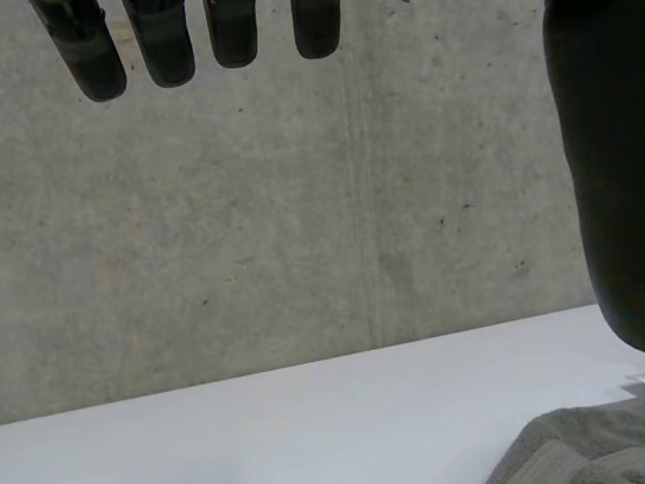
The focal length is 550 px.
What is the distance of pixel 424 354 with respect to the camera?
0.686 m

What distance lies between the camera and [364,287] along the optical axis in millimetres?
702

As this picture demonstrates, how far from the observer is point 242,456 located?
0.528m

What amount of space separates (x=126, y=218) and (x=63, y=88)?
0.504 ft

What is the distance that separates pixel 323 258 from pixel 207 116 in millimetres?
217

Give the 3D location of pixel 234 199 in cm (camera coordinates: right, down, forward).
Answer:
(-10.4, -5.0, 65.1)

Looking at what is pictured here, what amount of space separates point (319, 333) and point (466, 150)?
30.1cm

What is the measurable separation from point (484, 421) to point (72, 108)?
54.5 cm

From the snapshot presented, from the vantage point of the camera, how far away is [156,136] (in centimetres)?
62.2

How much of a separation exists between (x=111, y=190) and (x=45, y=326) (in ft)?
0.566

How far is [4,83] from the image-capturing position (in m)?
0.583

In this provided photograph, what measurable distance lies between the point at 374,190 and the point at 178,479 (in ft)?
1.273

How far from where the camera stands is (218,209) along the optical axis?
64.9 cm

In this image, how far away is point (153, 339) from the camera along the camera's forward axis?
657 mm

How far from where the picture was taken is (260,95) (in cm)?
63.9

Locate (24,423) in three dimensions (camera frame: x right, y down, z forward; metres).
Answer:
(-0.340, 0.207, 0.631)

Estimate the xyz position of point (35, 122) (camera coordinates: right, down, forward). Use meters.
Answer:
(-0.308, -0.129, 0.596)

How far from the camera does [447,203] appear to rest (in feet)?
2.324
